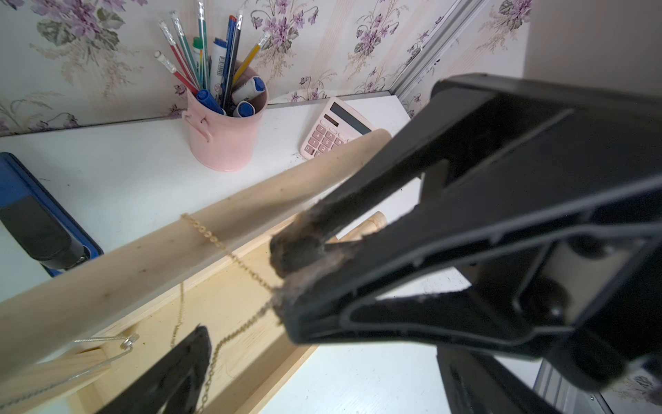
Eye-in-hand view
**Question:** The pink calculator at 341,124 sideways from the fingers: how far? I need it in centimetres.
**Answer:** right by 3.0

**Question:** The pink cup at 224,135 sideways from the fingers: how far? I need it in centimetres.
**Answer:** left by 12.7

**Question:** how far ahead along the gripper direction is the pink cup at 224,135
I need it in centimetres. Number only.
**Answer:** 23.0

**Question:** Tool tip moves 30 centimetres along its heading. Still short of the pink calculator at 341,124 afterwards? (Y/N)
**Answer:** Y

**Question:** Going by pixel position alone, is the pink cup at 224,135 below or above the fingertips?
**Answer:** above

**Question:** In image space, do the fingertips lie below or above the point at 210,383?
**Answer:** above

